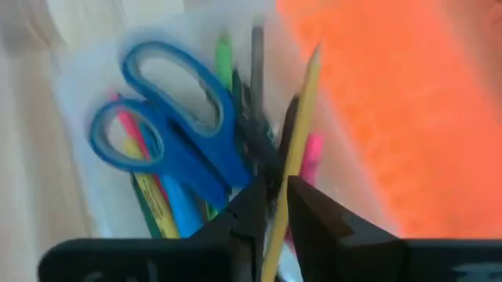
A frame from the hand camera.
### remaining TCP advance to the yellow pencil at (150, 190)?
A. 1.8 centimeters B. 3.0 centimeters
B

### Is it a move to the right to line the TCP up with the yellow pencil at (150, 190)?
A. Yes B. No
B

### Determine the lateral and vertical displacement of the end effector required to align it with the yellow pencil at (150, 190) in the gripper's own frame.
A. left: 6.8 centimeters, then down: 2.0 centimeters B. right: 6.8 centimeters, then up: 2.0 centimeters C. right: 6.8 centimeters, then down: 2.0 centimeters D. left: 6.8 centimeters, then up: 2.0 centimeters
A

